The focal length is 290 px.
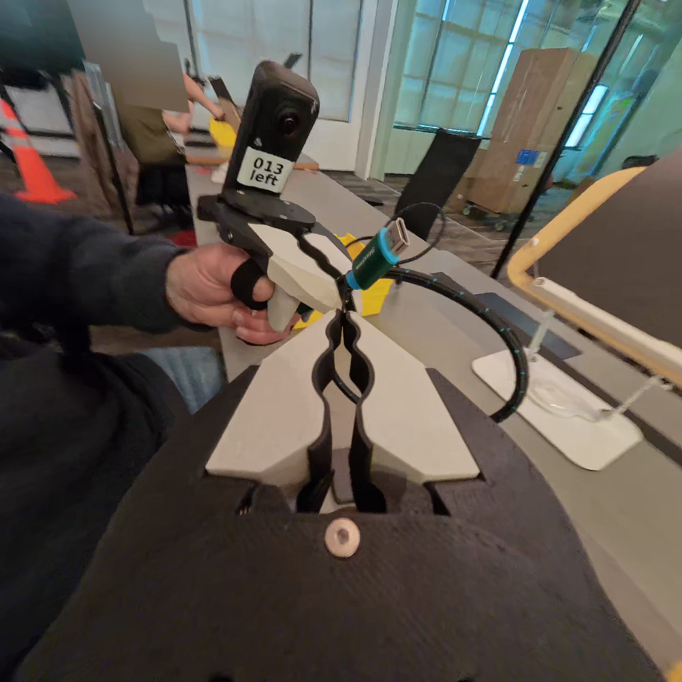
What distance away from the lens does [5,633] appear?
16.5 cm

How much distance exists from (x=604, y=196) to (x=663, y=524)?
44.9 cm

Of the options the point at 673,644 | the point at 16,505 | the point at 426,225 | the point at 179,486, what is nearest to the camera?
the point at 179,486

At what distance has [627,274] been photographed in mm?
372

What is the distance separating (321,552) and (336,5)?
19.554 ft

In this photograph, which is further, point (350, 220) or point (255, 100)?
point (350, 220)

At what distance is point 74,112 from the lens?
1.526 m

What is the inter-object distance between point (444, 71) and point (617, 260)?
6.269 m

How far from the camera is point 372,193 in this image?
14.166ft

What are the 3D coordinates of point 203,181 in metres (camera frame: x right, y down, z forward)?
(-0.626, -0.726, 1.305)

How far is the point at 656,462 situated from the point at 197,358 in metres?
0.709

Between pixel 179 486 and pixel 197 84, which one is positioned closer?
pixel 179 486

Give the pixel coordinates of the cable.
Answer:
[513, 339]

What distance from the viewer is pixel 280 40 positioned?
385.6cm

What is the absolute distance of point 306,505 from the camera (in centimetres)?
31.3

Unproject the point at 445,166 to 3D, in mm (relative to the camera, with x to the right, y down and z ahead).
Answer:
(468, -779, 1277)

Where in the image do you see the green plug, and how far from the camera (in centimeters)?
[373, 258], 13.5 centimeters

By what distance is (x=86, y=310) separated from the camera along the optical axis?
30.4cm

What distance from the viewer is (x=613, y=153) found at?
396.8 cm
